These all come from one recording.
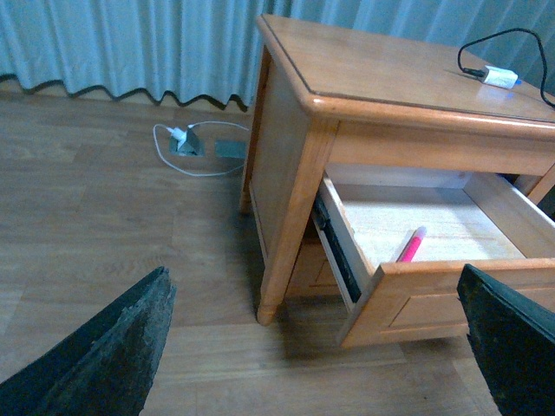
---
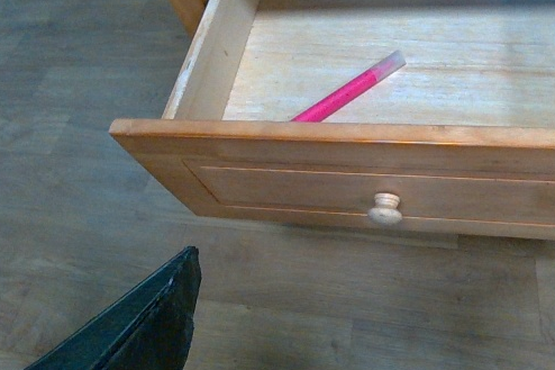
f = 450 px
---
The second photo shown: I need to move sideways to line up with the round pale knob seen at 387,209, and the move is twenty-six millimetres to the right.
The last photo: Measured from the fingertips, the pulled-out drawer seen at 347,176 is two hundred two millimetres away.
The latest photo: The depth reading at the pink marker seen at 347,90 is four hundred two millimetres.
